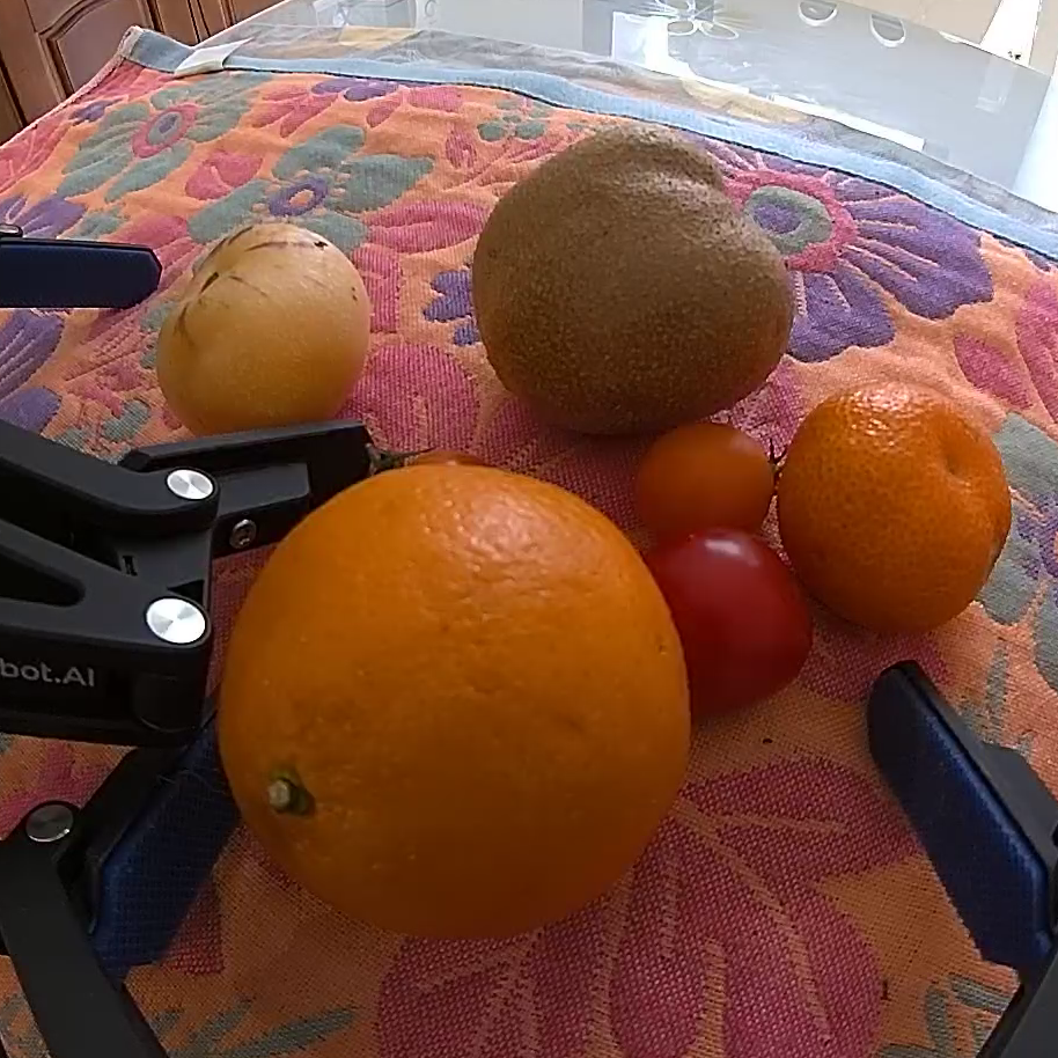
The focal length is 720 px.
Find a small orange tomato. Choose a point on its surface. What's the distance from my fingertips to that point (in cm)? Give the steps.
Where the fingertips would meet: pixel (572, 675), depth ≈ 12.9 cm
Small orange tomato: pixel (704, 472), depth ≈ 11.5 cm
Forward = object depth - fingertip depth = 11.5 - 12.9 = -1.4 cm
Right of the fingertips ≈ 2.1 cm
Down from the fingertips ≈ -3.7 cm
Straight-line distance = √(forward² + right² + down²) = √((-1.4)² + 2.1² + (-3.7)²) = 4.5 cm
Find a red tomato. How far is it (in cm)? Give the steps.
Pixel: (736, 603)
Edge pixels: (709, 529), (763, 698)
Apparent size = √((763 - 709)² + (698 - 529)²) = 177 px
Physical size ≈ 2.6 cm
Distance from the camera = focal length · physical size / apparent size = 720 · 2.6 / 177 = 10.6 cm
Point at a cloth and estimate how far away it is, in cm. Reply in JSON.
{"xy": [729, 1048], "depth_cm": 7.7}
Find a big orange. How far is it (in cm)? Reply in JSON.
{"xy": [453, 703], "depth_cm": 6.2}
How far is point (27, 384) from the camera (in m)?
0.154
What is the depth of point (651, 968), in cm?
8.5
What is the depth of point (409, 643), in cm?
6.4
